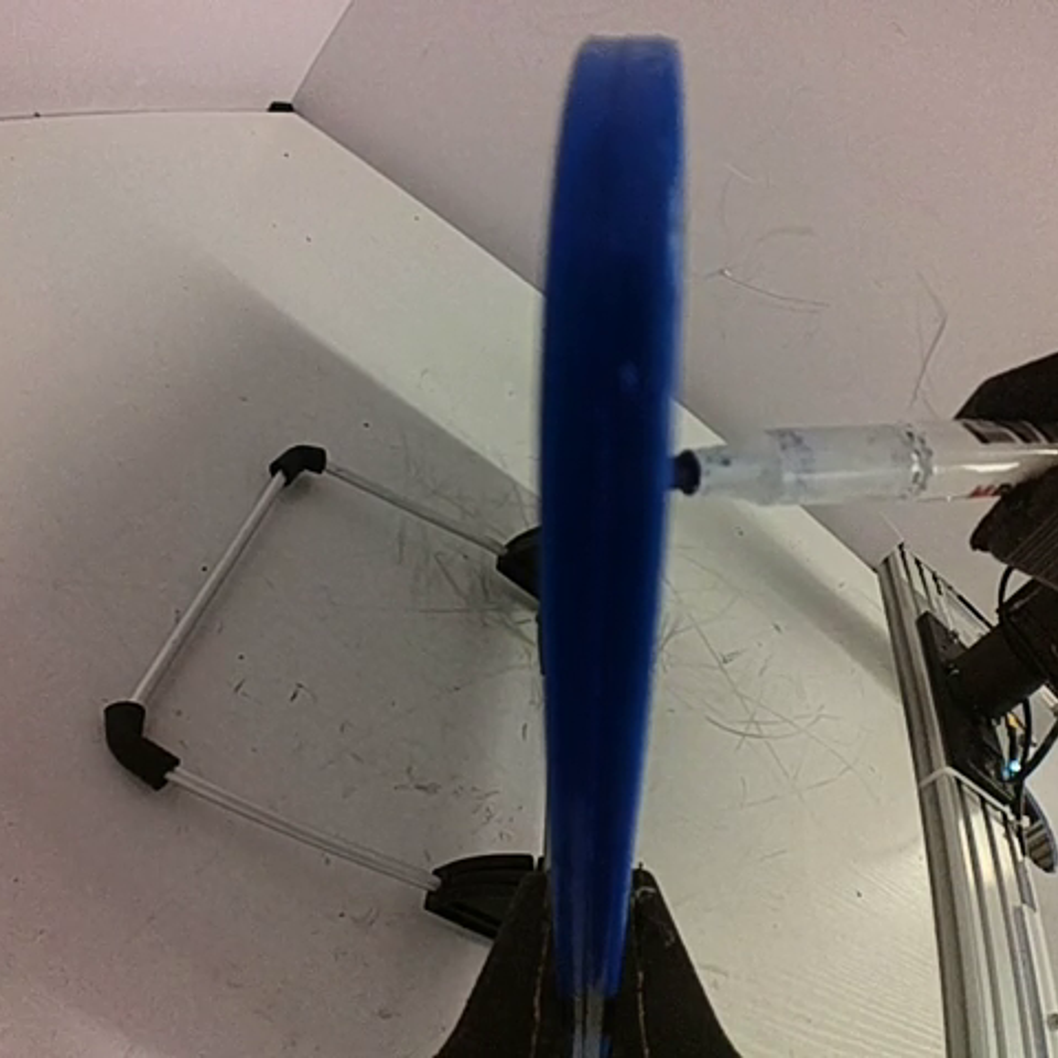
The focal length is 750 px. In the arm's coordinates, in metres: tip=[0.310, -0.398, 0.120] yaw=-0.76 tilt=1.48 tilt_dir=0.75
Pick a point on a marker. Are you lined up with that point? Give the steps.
Marker: pixel (968, 457)
Where the gripper would land if lowered vertically: (328, 1053)
Error right in the image ≈ 0.000 m
Error up in the image ≈ 0.016 m
Image right, in the arm's axes = (cos(yaw), sin(yaw)) = (cos(-0.76), sin(-0.76)) = (0.725, -0.689)
Image up, in the arm's axes = (-sin(yaw), cos(yaw)) = (0.689, 0.725)
Move = error right × image right + error up × image up = 0.000 × (0.725, -0.689) + 0.016 × (0.689, 0.725) = (0.011, 0.012) m
Goal = tip + move = (0.310, -0.398) + (0.011, 0.012) = (0.321, -0.386) m
Distance to move = √(0.011² + 0.012²) = 0.016 m
Lined up (within 0.02 m)? 0.016 < 0.02, so yes
